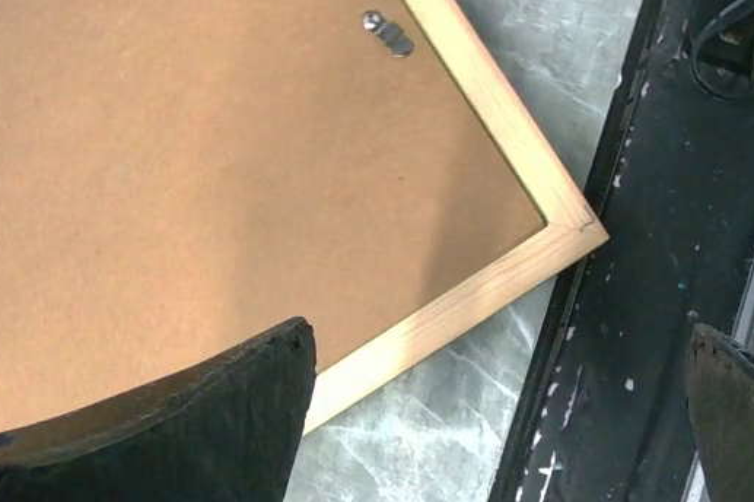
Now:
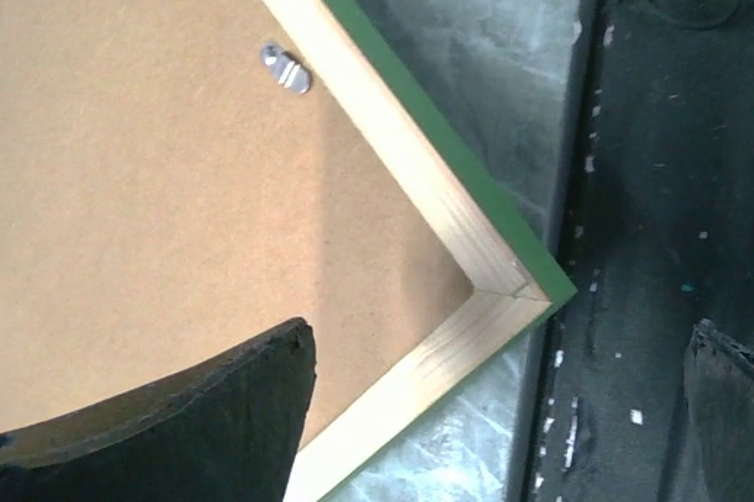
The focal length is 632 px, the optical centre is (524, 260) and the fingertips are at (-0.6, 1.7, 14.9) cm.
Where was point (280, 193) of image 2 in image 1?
[358, 132]
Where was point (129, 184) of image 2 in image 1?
[170, 101]
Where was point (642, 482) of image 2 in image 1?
[627, 438]
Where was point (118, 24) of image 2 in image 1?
out of view
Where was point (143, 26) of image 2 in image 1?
out of view
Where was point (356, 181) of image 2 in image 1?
[441, 134]
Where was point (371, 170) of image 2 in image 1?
[458, 126]
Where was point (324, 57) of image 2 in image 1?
[438, 30]
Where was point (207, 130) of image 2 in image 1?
[286, 67]
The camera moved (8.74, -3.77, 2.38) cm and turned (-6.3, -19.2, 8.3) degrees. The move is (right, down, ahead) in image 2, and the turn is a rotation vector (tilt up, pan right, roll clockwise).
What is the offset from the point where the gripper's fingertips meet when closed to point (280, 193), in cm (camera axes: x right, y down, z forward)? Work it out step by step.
Same point in image 1: (358, 132)
Lens distortion: small
Corrected for the turn = (358, 132) rotated by (6.3, 19.2, -8.3) degrees = (550, 73)
Disparity in x = 550 - 280 = 270 px
Pixels from centre = 550 - 524 = 26 px
Depth = (focal length * move right - pixels from centre * move ahead) / disparity = (632 * 8.74 - 26 * 2.38) / 270 = (5523.68 - 61.88) / 270 = 5461.8 / 270 = 20.2 cm
Right of the camera = (x - centre x) * depth / focal length = (280 - 524) * 20.2 / 632 = -7.8 cm
Down from the camera = (y - centre y) * depth / focal length = (193 - 260) * 20.2 / 632 = -2.1 cm
From the fingertips = (right, down, depth) - fingertips = (-7.8, -2.1, 20.2) - (-0.6, 1.7, 14.9) = (-7.2, -3.8, 5.3) cm
If I closed now, would that point be between the fingertips? no
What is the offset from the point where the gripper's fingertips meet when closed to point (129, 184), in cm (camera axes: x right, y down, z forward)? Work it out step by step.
Same point in image 1: (170, 101)
Lens distortion: small
Corrected for the turn = (170, 101) rotated by (6.3, 19.2, -8.3) degrees = (384, 83)
Disparity in x = 384 - 129 = 255 px
Pixels from centre = 384 - 524 = -140 px
Depth = (focal length * move right - pixels from centre * move ahead) / disparity = (632 * 8.74 - (-140) * 2.38) / 255 = (5523.68 - (-333.2)) / 255 = 5856.88 / 255 = 23.0 cm
Right of the camera: about -14.6 cm
Down from the camera: about -2.8 cm
From the fingertips = (right, down, depth) - fingertips = (-14.6, -2.8, 23.0) - (-0.6, 1.7, 14.9) = (-14.0, -4.5, 8.1) cm
If I closed now, would that point be between the fingertips? no
